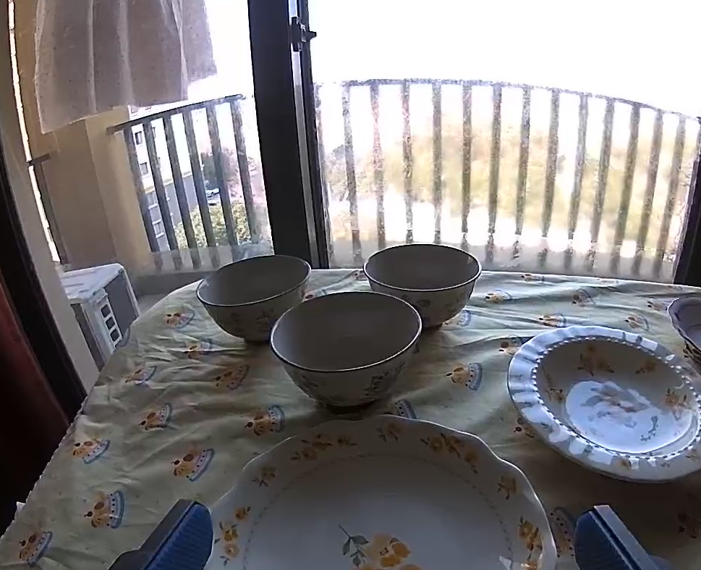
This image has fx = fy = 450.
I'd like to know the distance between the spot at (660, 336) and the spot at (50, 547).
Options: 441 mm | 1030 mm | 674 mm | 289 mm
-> 674 mm
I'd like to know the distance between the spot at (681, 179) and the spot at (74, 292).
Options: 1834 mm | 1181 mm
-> 1834 mm
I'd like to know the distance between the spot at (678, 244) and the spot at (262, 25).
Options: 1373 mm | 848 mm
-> 848 mm
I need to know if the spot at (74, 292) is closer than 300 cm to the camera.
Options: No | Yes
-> Yes
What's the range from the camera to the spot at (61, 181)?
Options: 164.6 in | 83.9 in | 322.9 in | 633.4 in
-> 83.9 in
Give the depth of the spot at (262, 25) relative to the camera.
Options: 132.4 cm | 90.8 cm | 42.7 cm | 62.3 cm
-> 62.3 cm
